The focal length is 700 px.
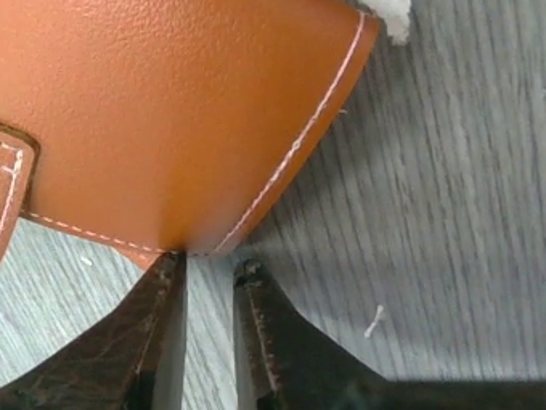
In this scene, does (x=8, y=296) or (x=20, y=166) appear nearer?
(x=20, y=166)

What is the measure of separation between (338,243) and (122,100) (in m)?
0.052

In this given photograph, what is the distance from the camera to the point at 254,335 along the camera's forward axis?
0.099 metres

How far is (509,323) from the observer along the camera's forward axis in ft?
0.438

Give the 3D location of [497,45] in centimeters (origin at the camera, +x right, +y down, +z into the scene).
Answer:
(3.4, -2.4, 10.7)

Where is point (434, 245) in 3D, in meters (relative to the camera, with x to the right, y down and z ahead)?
(0.029, 0.007, 0.130)

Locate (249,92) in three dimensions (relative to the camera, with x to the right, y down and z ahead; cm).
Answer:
(-0.4, -1.7, 10.5)

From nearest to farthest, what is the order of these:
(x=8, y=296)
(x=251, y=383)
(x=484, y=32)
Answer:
(x=251, y=383), (x=484, y=32), (x=8, y=296)

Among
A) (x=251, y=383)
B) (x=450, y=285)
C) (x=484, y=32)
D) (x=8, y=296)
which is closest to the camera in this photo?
(x=251, y=383)

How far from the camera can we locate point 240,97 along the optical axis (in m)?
0.106

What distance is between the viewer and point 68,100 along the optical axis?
4.29 inches

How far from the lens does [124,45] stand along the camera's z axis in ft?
0.331

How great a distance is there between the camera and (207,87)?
0.105 metres

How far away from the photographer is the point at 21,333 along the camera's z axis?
194mm

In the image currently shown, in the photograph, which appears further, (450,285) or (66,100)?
(450,285)

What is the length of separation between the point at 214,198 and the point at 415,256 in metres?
0.040

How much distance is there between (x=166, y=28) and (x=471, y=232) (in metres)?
0.065

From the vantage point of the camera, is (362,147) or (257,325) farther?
(362,147)

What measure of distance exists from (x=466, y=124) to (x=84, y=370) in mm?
71

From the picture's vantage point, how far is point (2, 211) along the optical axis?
0.408 ft

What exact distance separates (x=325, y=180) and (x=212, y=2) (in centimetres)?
4.6

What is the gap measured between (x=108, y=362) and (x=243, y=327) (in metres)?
0.027

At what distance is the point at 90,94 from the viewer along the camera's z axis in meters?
0.108
